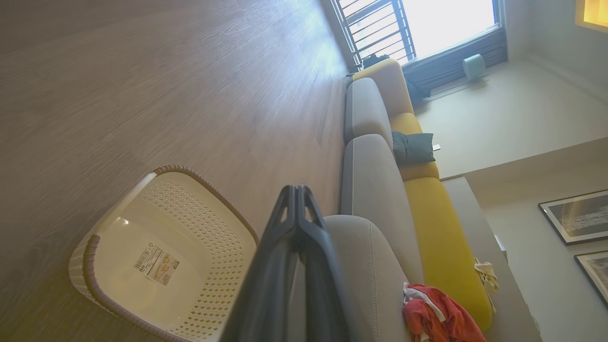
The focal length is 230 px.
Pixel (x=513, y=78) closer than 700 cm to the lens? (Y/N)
Y
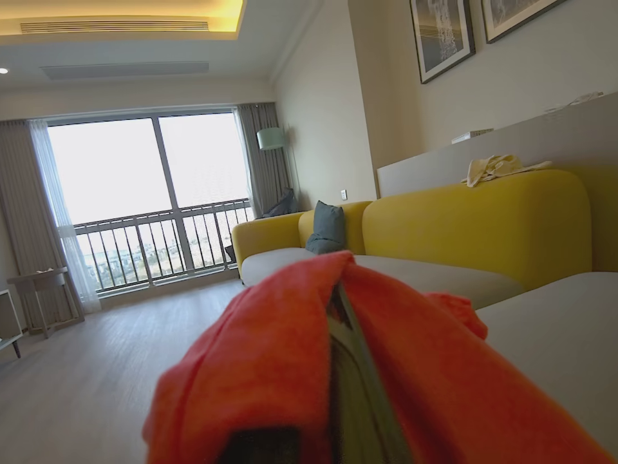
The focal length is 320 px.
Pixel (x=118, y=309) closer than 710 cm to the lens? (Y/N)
Y
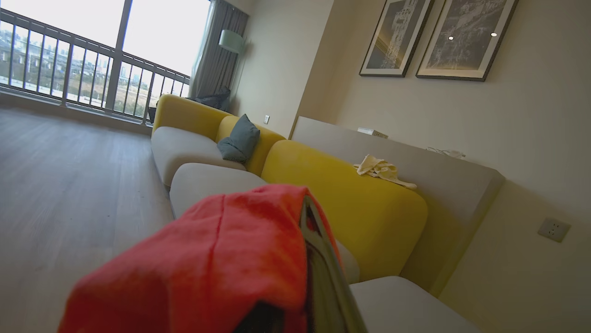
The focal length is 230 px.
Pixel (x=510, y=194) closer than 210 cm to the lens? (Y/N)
Y
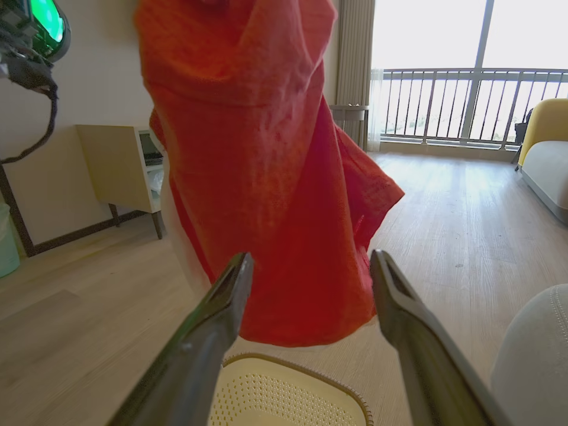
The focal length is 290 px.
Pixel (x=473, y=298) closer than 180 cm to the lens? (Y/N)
Y
